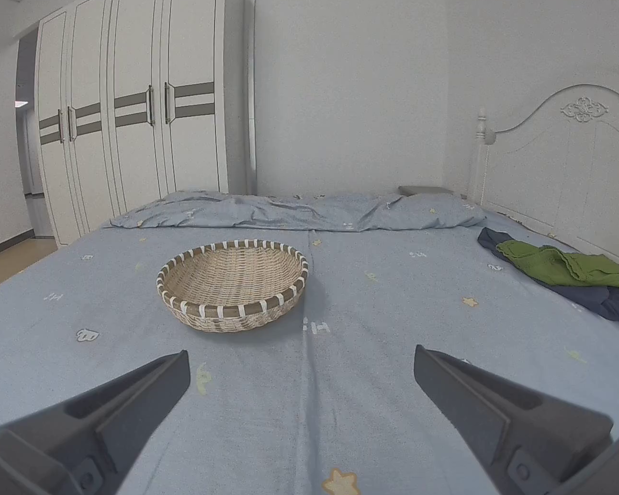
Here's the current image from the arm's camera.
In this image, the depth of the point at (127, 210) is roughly 55in.
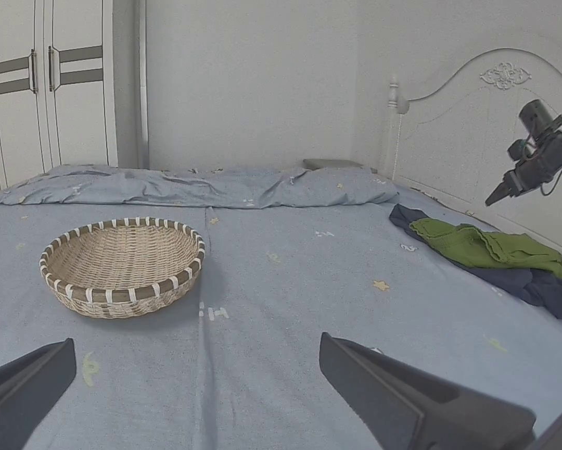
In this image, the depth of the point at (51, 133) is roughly 40in.
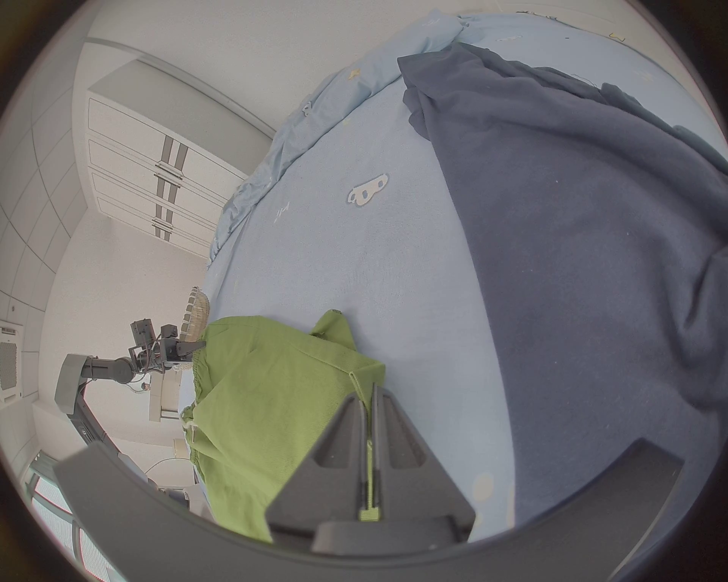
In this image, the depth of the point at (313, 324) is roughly 7in.
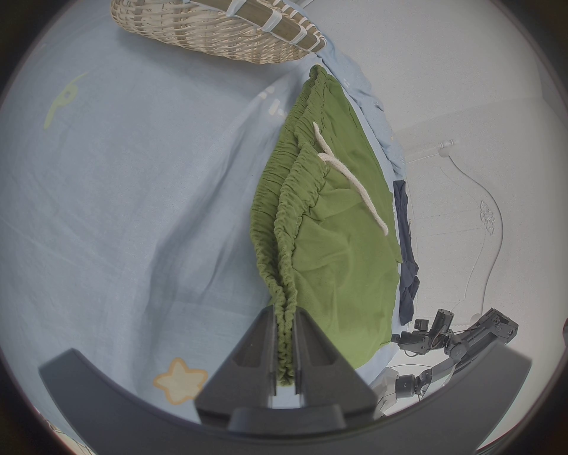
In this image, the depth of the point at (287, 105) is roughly 6in.
